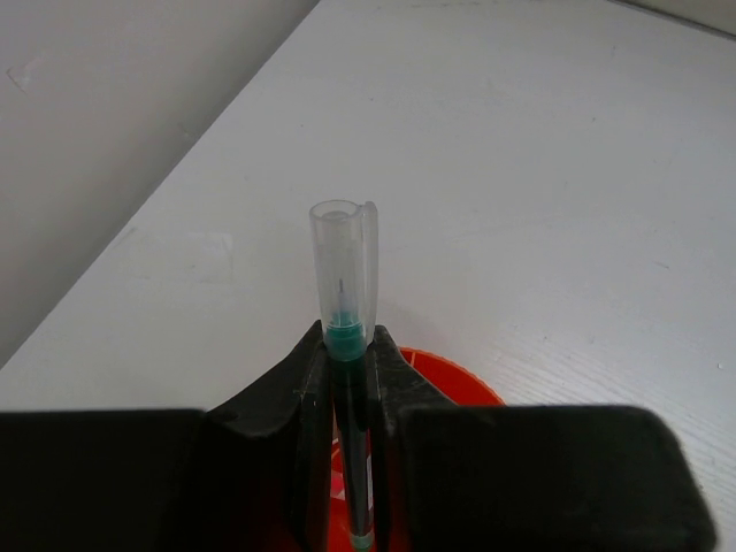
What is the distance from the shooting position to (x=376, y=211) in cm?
36.4

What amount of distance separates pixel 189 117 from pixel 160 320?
0.199 m

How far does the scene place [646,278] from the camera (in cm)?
34.1

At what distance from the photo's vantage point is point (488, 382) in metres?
0.314

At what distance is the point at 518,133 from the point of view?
1.305 ft

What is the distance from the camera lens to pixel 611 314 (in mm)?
331

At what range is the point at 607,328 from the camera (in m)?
0.327

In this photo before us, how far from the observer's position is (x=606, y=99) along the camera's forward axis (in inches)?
16.22

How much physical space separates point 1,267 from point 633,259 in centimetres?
47.9

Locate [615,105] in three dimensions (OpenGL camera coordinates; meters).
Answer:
(0.224, 0.163, -0.409)

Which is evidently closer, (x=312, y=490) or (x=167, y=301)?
(x=312, y=490)

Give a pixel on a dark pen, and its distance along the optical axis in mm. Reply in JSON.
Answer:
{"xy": [346, 380], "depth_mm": 110}

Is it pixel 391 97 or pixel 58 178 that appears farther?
pixel 391 97

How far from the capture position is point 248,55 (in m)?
0.445

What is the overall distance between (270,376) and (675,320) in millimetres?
338

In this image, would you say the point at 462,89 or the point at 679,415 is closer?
the point at 679,415

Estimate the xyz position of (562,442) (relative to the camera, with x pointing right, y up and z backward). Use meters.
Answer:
(0.014, -0.012, -0.032)

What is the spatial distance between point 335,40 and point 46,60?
9.98 inches
